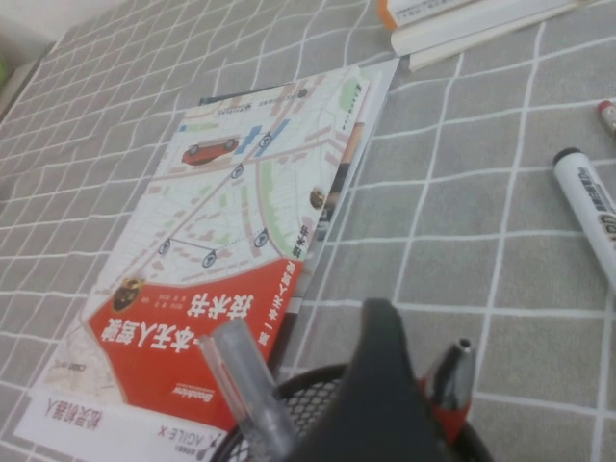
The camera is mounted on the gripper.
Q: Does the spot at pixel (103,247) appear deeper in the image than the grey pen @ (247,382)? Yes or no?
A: yes
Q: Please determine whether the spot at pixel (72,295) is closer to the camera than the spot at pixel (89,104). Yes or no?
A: yes
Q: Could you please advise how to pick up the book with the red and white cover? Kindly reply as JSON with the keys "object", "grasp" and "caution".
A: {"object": "book with a red and white cover", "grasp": "lift one edge slightly, then pinch the cover and pages together", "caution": "keep it closed and avoid bending the cover or pages"}
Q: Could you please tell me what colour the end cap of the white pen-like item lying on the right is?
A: It is black.
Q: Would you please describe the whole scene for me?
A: A book with a red and white cover and Chinese text lies on a grey cloth with pale lines. Near the bottom there is a dark, round-rimmed holder with pen-like items around it, some of them blurry. A white pen-like item lies on the right, and orange and white items are at the top.
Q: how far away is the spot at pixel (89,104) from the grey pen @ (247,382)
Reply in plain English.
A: Estimated: 0.634 metres.
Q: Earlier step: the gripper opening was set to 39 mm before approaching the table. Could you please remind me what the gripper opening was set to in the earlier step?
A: The gripper opening was set to 39 mm.
